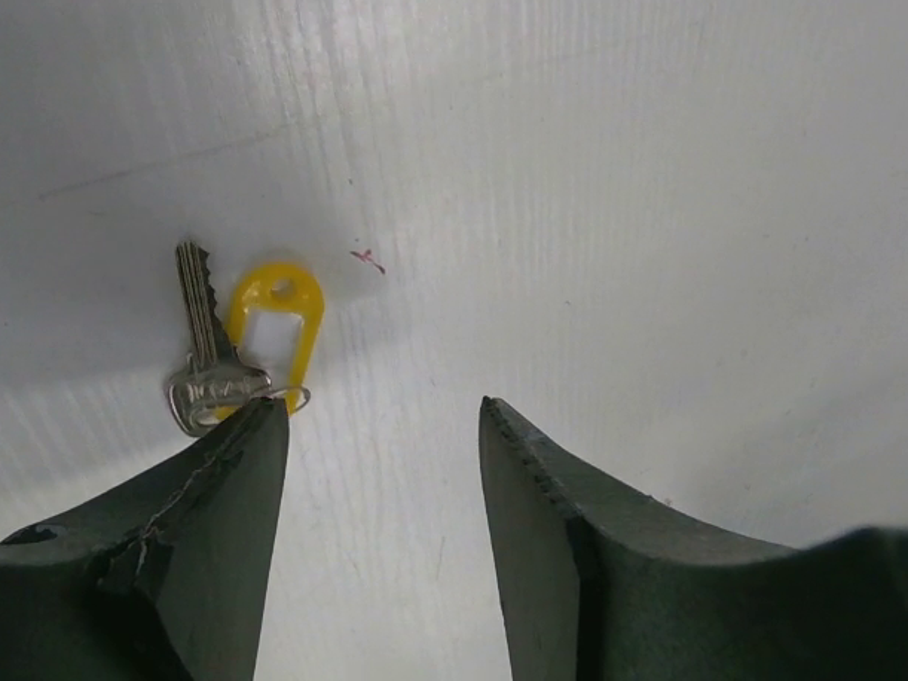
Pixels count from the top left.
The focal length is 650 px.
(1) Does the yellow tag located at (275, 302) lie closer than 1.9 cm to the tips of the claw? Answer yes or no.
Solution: no
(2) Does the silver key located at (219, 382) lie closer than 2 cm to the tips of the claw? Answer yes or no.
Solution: no
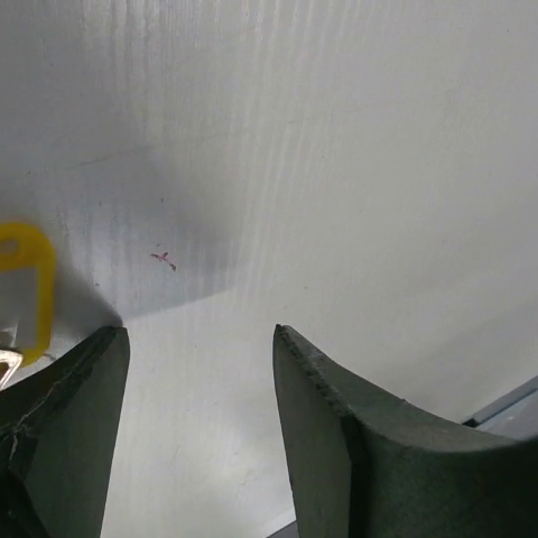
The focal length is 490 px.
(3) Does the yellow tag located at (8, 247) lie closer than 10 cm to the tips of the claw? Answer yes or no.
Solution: yes
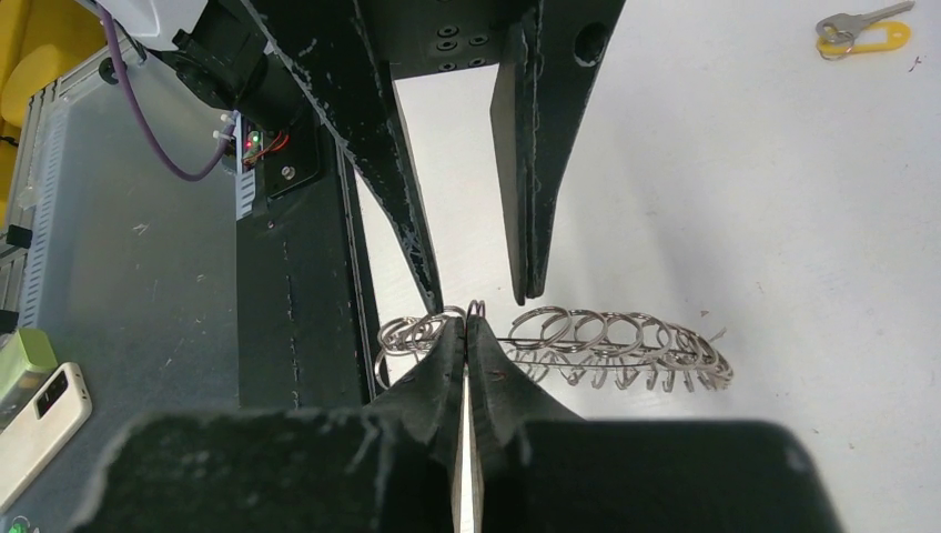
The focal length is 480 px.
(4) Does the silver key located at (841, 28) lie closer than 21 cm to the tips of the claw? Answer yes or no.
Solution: no
